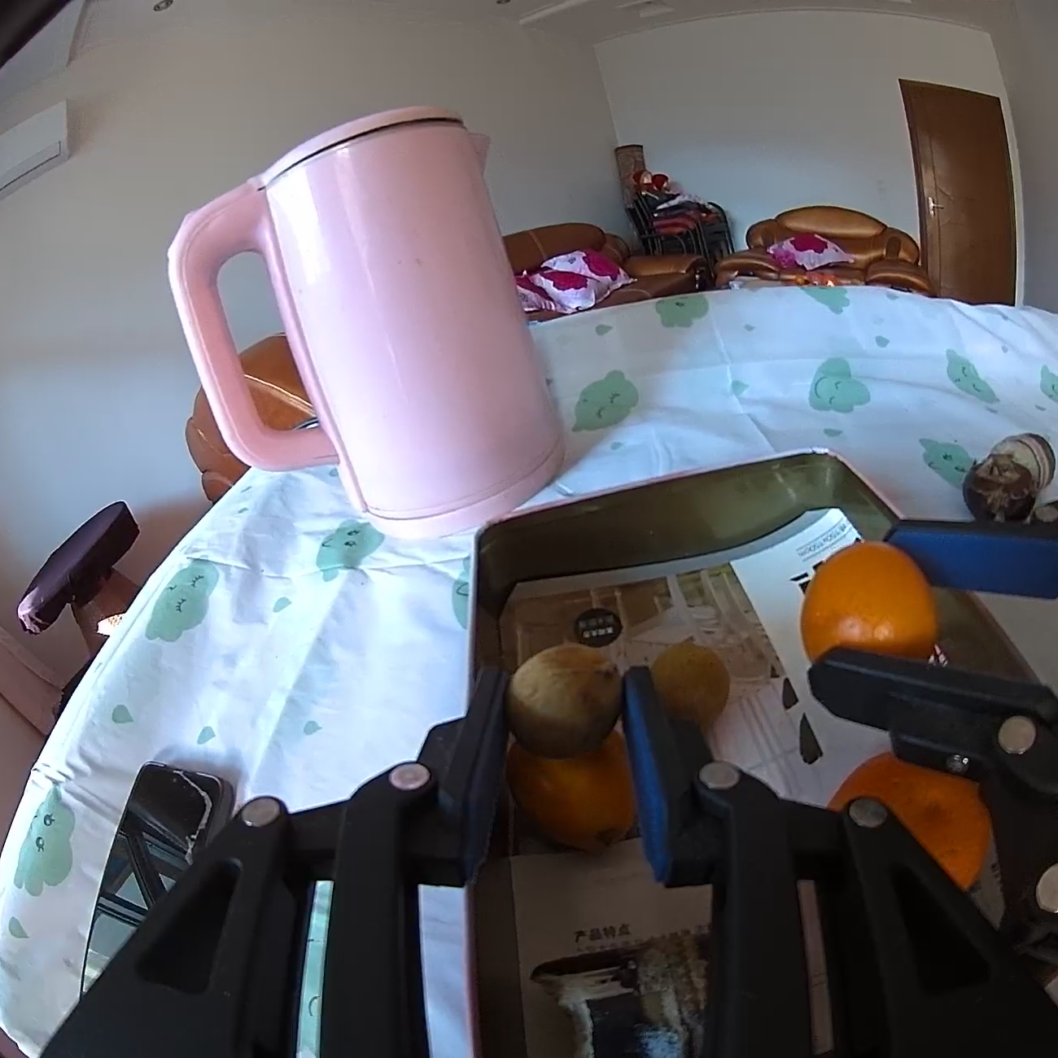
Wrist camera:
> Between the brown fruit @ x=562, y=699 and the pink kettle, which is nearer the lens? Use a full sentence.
Between the pink kettle and the brown fruit @ x=562, y=699, the one more in the foreground is the brown fruit.
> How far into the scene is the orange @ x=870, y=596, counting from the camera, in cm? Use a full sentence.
The camera sees the orange @ x=870, y=596 at a depth of 9.2 cm.
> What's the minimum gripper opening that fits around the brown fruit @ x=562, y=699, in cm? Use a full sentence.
The brown fruit @ x=562, y=699 has a width of 2.5 cm.
